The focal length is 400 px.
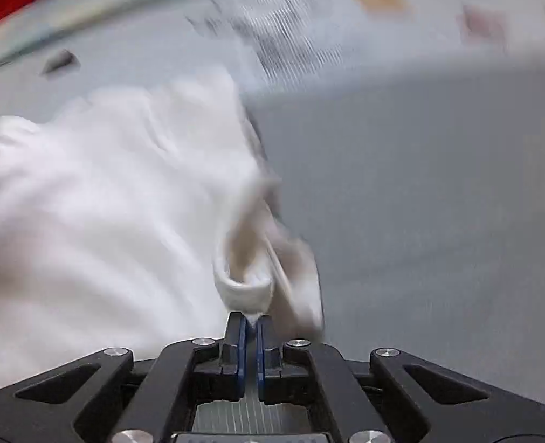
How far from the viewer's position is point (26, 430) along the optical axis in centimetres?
5.1

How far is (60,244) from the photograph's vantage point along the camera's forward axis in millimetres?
185

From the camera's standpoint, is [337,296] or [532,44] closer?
[337,296]

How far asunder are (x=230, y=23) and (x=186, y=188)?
34.7 centimetres

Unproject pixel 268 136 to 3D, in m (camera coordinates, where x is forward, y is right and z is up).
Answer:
(0.324, -0.003, 0.070)

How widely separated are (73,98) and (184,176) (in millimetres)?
312

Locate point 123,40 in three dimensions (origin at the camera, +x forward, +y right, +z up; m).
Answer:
(0.494, -0.205, 0.253)

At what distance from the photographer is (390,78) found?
350 millimetres

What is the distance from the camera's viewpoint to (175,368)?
8.2 cm

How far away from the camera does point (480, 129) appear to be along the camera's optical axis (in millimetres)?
296

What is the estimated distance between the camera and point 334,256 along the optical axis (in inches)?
9.88

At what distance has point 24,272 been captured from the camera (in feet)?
0.587

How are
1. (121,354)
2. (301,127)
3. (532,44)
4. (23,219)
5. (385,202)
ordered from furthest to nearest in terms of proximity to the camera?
(532,44)
(301,127)
(385,202)
(23,219)
(121,354)

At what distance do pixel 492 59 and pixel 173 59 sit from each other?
1.162ft

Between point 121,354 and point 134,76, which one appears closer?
point 121,354

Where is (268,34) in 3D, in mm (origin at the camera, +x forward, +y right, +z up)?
(431, -3, 216)

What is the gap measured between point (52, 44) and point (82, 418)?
2.230 feet

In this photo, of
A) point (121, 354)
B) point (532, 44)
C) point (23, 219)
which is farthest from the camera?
point (532, 44)

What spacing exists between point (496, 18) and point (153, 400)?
0.538 metres

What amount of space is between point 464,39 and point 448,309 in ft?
1.048

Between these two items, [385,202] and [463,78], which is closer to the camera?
[385,202]

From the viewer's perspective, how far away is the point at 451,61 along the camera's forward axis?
356 millimetres

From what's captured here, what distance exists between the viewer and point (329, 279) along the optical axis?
9.55 inches
